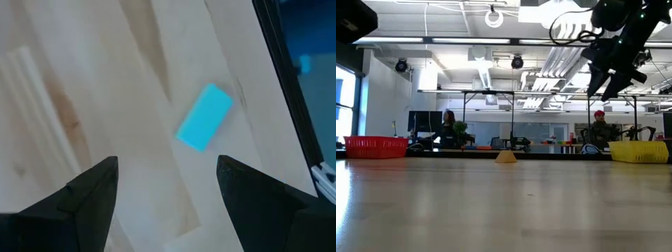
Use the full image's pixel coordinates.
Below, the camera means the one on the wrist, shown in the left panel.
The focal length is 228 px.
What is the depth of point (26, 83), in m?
0.205
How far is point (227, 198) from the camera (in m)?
0.095
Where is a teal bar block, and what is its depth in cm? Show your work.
Pixel: (204, 116)
Endpoints: (188, 145), (222, 89)
Size in the image = sqrt((222 - 188)^2 + (145 - 89)^2) = 66 px
Physical size ≈ 6.4 cm
Depth = focal length * physical size / size in the image = 228 * 6.4 / 66 = 22.1 cm
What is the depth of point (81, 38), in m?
0.212
